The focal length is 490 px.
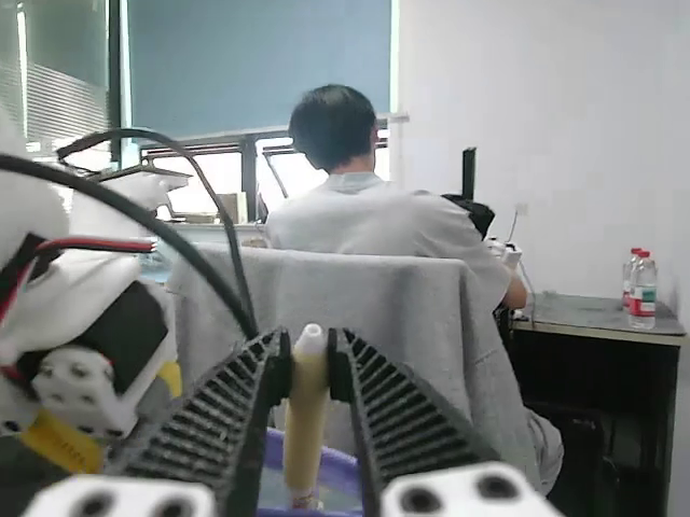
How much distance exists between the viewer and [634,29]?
1614 millimetres

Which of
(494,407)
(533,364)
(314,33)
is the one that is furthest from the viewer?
(314,33)

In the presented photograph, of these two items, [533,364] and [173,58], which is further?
[173,58]

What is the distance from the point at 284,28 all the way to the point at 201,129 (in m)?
0.65

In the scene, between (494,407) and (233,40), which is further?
(233,40)

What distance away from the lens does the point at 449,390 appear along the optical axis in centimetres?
56.8

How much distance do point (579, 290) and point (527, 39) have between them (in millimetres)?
916

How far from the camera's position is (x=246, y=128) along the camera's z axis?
2.35 metres

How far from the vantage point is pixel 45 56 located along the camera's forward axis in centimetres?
248.1

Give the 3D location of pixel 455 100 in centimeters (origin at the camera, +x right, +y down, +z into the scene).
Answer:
(45.5, -59.6, 189.9)

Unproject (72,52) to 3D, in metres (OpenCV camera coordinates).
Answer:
(-1.401, -1.068, 2.591)

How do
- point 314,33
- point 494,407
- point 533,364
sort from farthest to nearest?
1. point 314,33
2. point 533,364
3. point 494,407

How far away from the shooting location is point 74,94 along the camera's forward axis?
8.478ft

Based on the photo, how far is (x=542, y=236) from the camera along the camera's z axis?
1.76m

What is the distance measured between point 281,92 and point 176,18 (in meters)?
0.80

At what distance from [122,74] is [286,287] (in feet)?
8.36

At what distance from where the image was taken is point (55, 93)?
2510mm

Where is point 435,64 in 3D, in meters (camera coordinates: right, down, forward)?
(0.382, -0.750, 1.932)

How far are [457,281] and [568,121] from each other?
1.40 meters

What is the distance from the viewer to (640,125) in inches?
63.51

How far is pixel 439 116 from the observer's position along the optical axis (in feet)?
6.34

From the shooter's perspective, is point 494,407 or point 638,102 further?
point 638,102

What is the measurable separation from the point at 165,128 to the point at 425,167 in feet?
4.72
